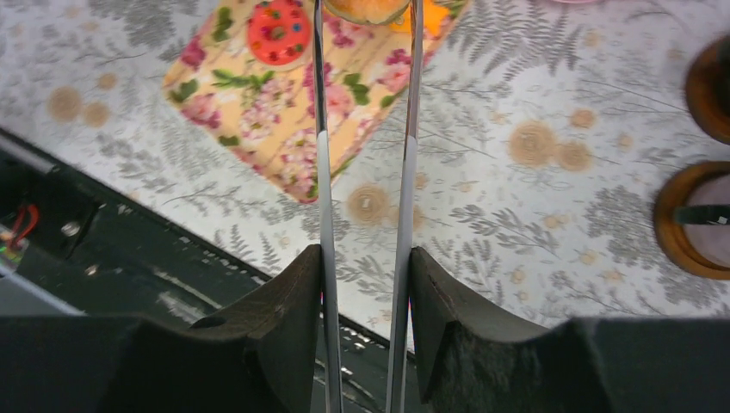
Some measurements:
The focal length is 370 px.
Q1. Depth reading at the point at (562, 123) in cm? Roughly is fine. Don't use digits.
A1. thirty-six centimetres

Q2. Depth reading at the point at (312, 230) in cm? Roughly is fine. Don't use digits.
A2. thirty-eight centimetres

Q3. Depth reading at the point at (15, 162) in cm? Roughly is fine. Don't use digits.
A3. forty centimetres

Q4. Depth reading at the point at (97, 204) in cm? Roughly is fine. Don't use digits.
A4. forty centimetres

Q5. Depth reading at the point at (533, 246) in cm? Roughly is fine. Don't use digits.
A5. thirty-six centimetres

Q6. Depth reading at the point at (475, 254) in cm? Roughly is fine. Don't use digits.
A6. thirty-six centimetres

